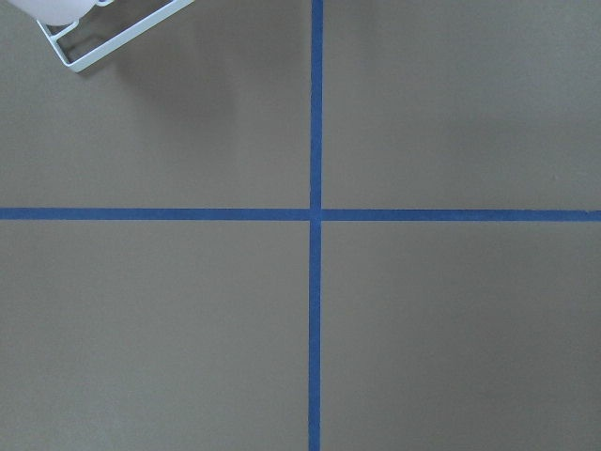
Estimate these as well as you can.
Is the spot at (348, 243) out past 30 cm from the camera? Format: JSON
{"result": true}
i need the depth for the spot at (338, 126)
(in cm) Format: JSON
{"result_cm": 37.4}
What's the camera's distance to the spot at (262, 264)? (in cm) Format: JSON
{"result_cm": 37.2}
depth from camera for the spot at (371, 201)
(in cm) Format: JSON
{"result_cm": 37.4}
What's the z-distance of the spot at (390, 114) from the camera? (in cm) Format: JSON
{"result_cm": 37.4}
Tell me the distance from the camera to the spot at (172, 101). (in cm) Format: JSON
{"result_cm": 37.1}
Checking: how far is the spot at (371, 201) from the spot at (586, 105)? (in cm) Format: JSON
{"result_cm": 20.5}
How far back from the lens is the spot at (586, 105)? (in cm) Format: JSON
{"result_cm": 37.7}
